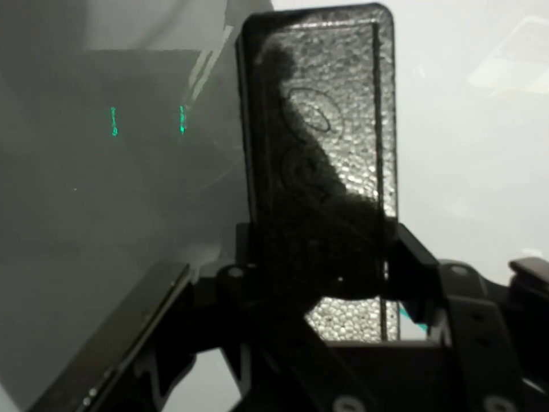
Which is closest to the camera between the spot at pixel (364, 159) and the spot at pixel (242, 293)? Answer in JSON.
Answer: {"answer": "spot at pixel (242, 293)"}
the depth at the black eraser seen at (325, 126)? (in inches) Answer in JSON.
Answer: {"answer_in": 5.7}
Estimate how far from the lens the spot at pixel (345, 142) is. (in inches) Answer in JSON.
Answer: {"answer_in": 5.7}
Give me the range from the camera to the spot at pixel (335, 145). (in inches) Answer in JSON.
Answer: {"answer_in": 5.7}
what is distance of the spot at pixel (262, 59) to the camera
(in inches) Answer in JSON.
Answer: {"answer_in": 5.5}
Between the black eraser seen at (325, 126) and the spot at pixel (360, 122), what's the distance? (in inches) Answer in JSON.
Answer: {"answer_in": 0.5}
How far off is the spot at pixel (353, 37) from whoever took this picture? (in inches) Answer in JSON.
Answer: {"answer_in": 5.5}
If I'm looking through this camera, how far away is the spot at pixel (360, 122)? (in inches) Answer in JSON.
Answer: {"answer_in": 5.7}
